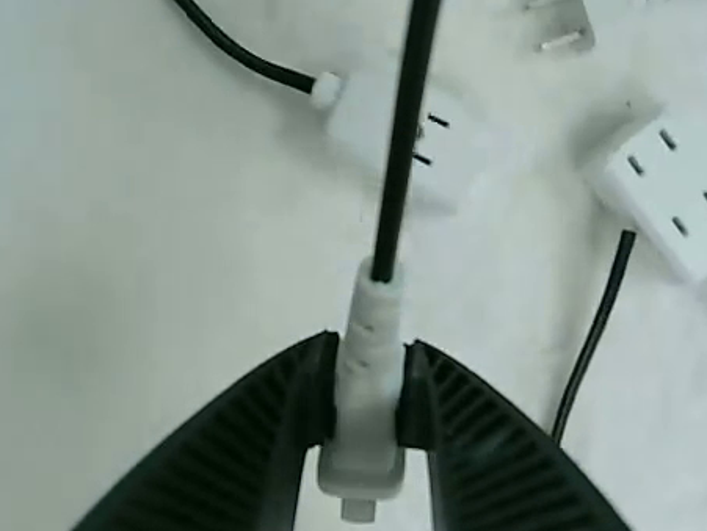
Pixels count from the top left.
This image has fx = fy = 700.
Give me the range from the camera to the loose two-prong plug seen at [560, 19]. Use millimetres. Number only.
222
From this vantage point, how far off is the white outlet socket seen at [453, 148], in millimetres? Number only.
210
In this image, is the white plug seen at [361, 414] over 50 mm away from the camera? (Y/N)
Y.
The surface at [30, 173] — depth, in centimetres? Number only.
22.7
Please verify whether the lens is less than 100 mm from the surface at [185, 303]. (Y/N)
N.
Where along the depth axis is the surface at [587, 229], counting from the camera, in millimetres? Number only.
225
